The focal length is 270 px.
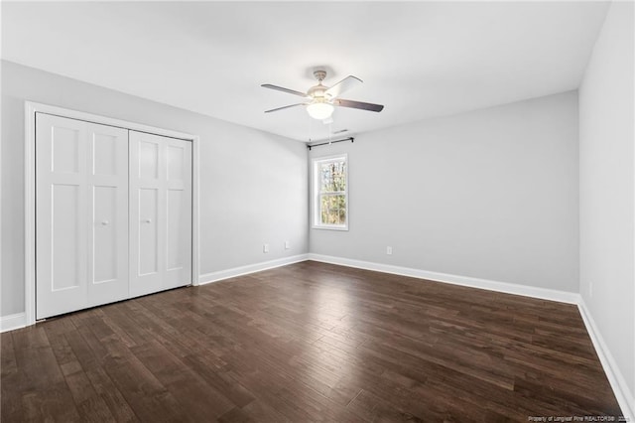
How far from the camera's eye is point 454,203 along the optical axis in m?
4.02

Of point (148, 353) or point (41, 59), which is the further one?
point (41, 59)

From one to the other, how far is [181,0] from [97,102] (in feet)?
6.63

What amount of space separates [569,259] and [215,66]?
177 inches

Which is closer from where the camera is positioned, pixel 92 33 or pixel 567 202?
pixel 92 33

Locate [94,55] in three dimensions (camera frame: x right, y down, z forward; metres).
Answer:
(-2.02, -1.42, 2.44)

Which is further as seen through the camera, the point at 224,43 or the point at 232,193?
the point at 232,193

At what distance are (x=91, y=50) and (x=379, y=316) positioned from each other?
12.0ft

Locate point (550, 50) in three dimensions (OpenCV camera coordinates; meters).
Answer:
(2.03, -1.41, 2.35)

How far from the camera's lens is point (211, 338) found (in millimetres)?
2342

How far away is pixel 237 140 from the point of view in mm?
4457

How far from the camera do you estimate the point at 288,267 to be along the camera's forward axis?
199 inches

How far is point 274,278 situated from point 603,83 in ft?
13.7

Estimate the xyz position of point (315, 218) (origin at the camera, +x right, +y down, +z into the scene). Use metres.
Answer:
(-0.05, 0.16, 5.82)

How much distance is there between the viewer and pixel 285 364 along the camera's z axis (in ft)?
6.33

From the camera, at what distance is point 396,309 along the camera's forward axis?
2982mm

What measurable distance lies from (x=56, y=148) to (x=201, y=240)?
6.29ft

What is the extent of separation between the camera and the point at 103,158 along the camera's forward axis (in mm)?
3086

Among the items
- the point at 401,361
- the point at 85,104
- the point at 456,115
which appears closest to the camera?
the point at 401,361

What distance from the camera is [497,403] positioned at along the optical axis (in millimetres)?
1539

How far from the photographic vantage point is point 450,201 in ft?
13.3

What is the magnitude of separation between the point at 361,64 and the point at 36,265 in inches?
147

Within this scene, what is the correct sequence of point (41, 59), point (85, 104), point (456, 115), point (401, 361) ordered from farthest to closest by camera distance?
point (456, 115)
point (85, 104)
point (41, 59)
point (401, 361)
